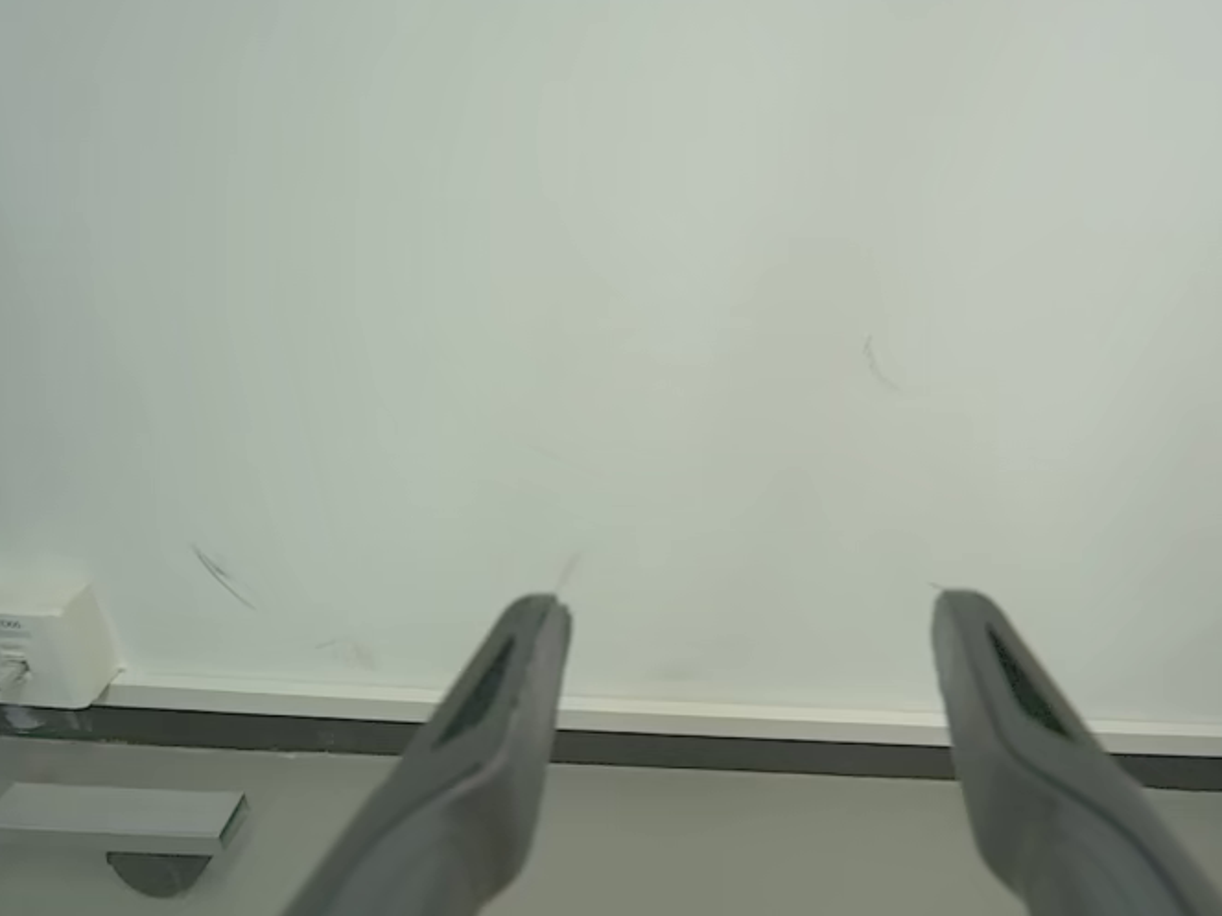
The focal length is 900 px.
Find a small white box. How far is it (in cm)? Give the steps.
Pixel: (26, 616)
Edge pixels: (31, 575), (31, 704)
Size in pixels = 704 - 575 = 129 px
Actual size ≈ 10.0 cm
Distance = focal length * actual size / size in pixels = 900 * 10.0 / 129 = 69.8 cm
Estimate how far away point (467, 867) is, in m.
0.081
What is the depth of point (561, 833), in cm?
70.7
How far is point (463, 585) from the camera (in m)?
0.681
